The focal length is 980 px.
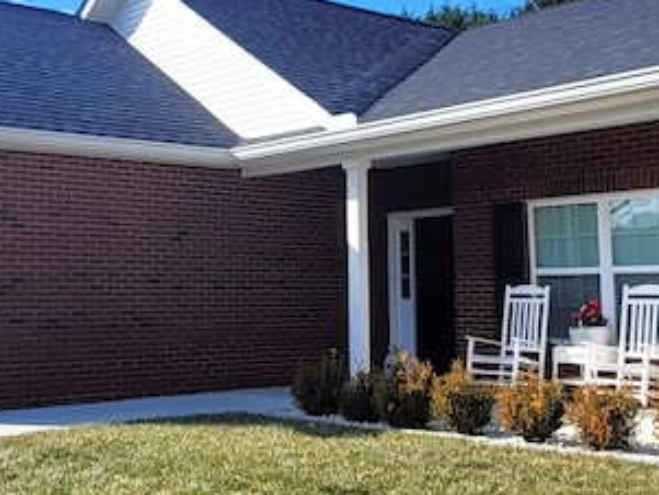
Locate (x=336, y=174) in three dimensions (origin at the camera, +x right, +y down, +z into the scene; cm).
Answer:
(10, -99, 1318)

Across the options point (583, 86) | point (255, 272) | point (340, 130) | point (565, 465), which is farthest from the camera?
point (255, 272)

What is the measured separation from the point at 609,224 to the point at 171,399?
5051 mm

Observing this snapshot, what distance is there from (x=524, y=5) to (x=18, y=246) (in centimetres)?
2394

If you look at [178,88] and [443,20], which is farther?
[443,20]

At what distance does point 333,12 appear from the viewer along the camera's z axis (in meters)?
16.0

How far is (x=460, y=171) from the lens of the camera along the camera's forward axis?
11392 mm

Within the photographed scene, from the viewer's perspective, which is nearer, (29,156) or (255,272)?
(29,156)

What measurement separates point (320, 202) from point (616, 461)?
23.1 feet

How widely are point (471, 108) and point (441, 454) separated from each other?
11.1 feet

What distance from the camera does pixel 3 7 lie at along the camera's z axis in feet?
46.9

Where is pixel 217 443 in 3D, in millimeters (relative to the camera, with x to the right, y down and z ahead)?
(-813, 1435, 7341)

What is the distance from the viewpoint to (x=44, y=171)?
10.5 metres

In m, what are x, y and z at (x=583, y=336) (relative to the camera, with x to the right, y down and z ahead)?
(2.54, 0.88, 9.70)

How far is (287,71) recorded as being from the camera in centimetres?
1233

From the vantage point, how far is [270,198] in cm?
1243

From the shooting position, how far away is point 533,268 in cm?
1060

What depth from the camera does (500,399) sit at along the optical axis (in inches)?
305

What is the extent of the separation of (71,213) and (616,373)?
5.88 meters

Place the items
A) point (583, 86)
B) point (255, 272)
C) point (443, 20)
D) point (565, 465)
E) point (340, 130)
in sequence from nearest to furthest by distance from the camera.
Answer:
1. point (565, 465)
2. point (583, 86)
3. point (340, 130)
4. point (255, 272)
5. point (443, 20)

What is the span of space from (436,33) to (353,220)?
21.9 feet

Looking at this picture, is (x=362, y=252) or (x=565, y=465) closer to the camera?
(x=565, y=465)

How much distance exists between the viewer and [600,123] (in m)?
8.05
